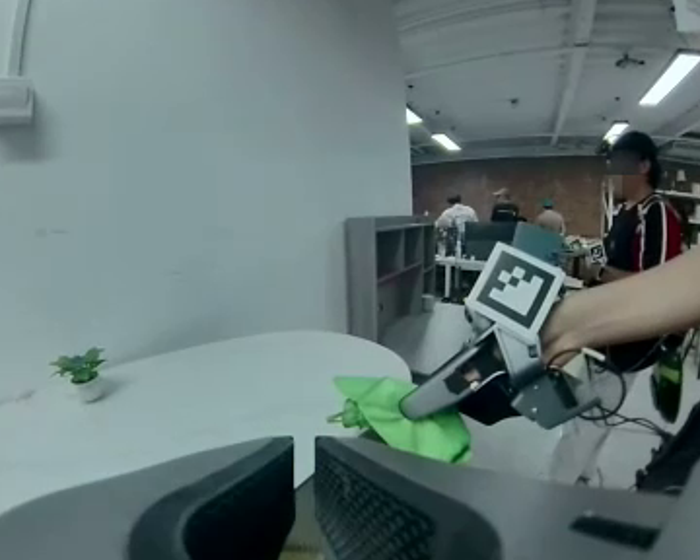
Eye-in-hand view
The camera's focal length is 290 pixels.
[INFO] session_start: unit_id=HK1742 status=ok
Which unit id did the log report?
HK1742
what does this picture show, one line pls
A person's arm with a marker-tagged gripper device is at a green cloth by a white table, in a workspace with other people in the background.
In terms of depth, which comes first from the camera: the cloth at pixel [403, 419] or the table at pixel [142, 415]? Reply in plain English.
Of the cloth at pixel [403, 419] and the table at pixel [142, 415], the camera is closer to the cloth.
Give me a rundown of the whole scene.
A white table with a rounded edge stands by a plain wall, with a small potted plant on it and a hand-held device with a square black-and-white marker reaching over a bright green cloth. Behind it are a grey shelf unit and an open workspace where several people are standing or working. The dark jaws of the camera's own gripper show along the bottom.
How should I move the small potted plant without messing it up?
Grip it gently by the pot rather than the leaves, and keep it upright.
